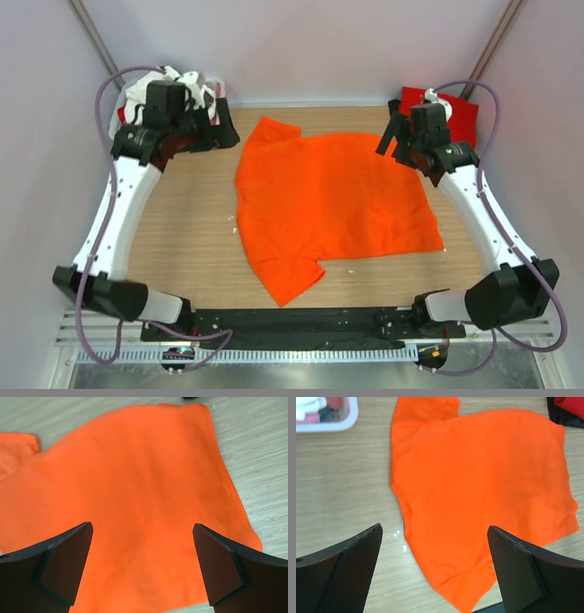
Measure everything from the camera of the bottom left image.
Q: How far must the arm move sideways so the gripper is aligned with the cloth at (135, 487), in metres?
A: Left 0.016 metres
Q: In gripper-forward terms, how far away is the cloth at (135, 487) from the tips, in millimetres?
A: 169 millimetres
